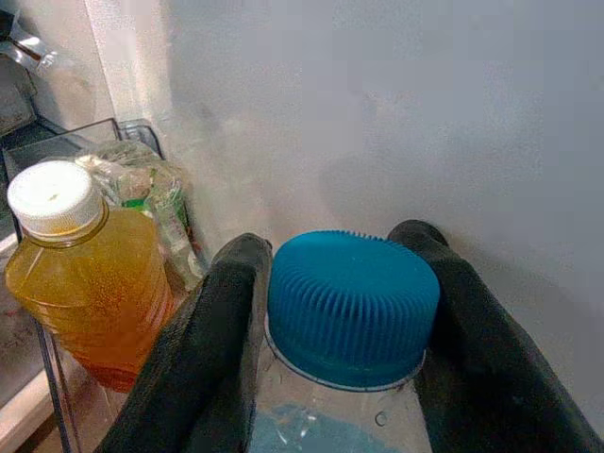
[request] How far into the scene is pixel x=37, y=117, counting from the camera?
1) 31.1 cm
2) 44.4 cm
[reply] 2) 44.4 cm
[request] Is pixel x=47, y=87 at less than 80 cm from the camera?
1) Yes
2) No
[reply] 1) Yes
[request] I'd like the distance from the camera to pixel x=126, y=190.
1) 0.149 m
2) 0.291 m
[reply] 2) 0.291 m
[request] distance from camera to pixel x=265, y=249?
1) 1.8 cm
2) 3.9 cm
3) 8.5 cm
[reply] 3) 8.5 cm
